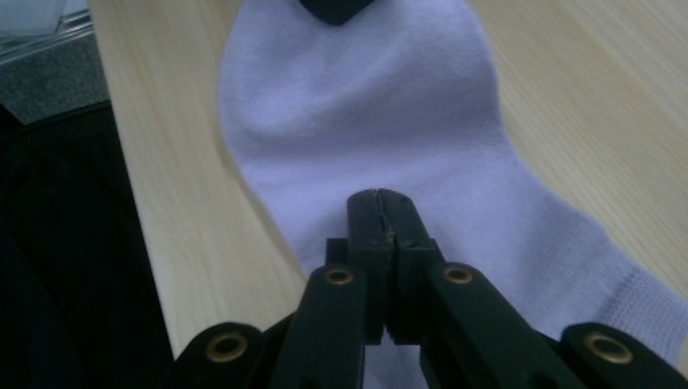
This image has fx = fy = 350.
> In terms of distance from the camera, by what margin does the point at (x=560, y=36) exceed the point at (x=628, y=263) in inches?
Around 1.4 inches.
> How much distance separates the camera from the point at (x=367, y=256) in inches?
Around 2.8 inches.
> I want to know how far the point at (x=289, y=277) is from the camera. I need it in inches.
Around 4.4 inches.
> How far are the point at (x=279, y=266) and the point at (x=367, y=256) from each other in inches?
Around 2.0 inches.
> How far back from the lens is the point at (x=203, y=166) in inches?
Around 5.0 inches.
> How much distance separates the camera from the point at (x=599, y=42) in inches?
Around 5.7 inches.
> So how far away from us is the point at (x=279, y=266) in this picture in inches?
Around 4.4 inches.
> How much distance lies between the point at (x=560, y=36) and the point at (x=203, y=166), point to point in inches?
Around 6.0 inches.
